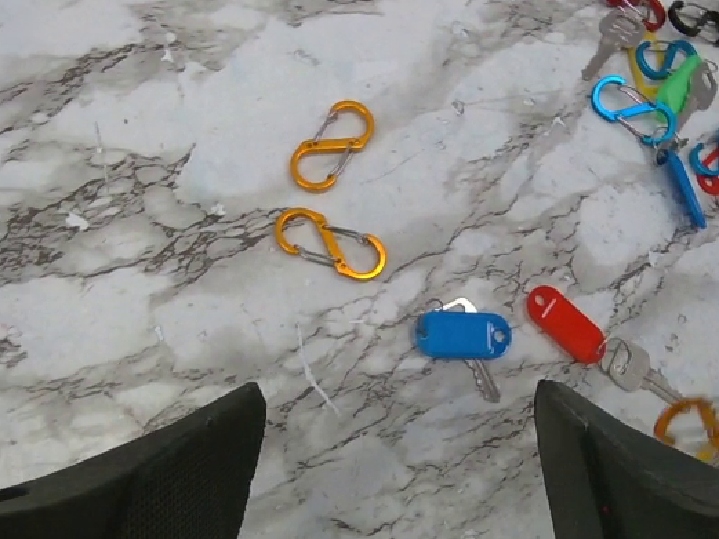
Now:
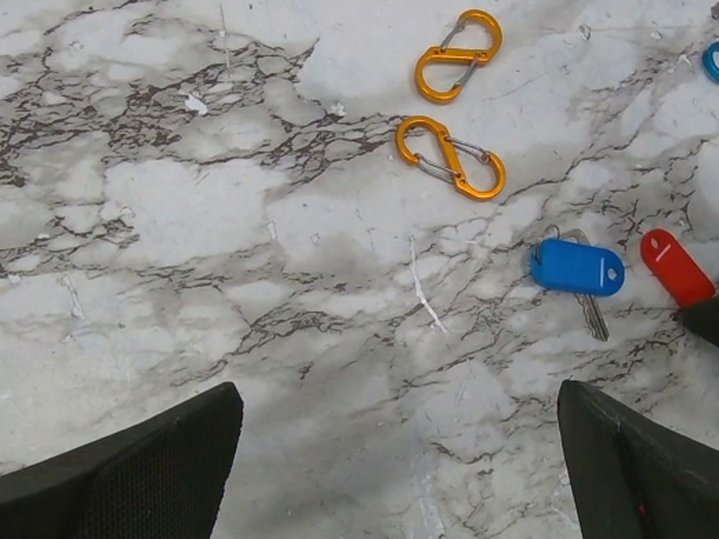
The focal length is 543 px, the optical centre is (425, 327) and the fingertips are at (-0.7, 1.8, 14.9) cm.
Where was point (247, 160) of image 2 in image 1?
[131, 268]
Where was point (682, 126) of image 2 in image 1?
[560, 185]
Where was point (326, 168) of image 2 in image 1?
[209, 267]
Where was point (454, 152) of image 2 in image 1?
[333, 238]
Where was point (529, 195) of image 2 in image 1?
[412, 269]
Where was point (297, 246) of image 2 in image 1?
[185, 345]
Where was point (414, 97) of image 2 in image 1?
[292, 189]
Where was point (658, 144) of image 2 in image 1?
[539, 205]
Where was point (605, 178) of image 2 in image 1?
[487, 244]
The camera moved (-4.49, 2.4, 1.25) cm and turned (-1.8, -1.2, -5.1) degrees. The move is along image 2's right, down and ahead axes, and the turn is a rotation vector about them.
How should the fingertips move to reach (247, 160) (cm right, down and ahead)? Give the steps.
In image 1: (131, 268)
Lens distortion: small
Without the rotation = (131, 268) rotated by (1.8, 1.2, 5.1) degrees = (151, 226)
Disparity in x = 151 − 247 = -96 px
Pixels from centre = 151 − 425 = -274 px
Depth = (focal length × move right − pixels from centre × move ahead) / disparity = (543 × (-4.49) − (-274) × 1.25) / (-96) = (-2438.07 − (-342.5)) / (-96) = -2095.57 / (-96) = 21.8 cm
Right of the camera = (x − centre x) × depth / focal length = (247 − 425) × 21.8 / 543 = -7.1 cm
Down from the camera = (y − centre y) × depth / focal length = (160 − 327) × 21.8 / 543 = -6.7 cm
From the fingertips = (right, down, depth) − fingertips = (-7.1, -6.7, 21.8) − (-0.7, 1.8, 14.9) = (-6.4, -8.5, 6.9) cm
Between the fingers? no
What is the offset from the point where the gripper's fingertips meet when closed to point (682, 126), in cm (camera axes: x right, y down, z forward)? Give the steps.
In image 1: (560, 185)
Lens distortion: small
Without the rotation = (560, 185) rotated by (1.8, 1.2, 5.1) degrees = (586, 179)
Disparity in x = 586 − 682 = -96 px
Pixels from centre = 586 − 425 = 161 px
Depth = (focal length × move right − pixels from centre × move ahead) / disparity = (543 × (-4.49) − 161 × 1.25) / (-96) = (-2438.07 − 201.25) / (-96) = -2639.32 / (-96) = 27.5 cm
Right of the camera = (x − centre x) × depth / focal length = (682 − 425) × 27.5 / 543 = 13.0 cm
Down from the camera = (y − centre y) × depth / focal length = (126 − 327) × 27.5 / 543 = -10.2 cm
From the fingertips = (right, down, depth) − fingertips = (13.0, -10.2, 27.5) − (-0.7, 1.8, 14.9) = (13.7, -12.0, 12.6) cm
Between the fingers? no
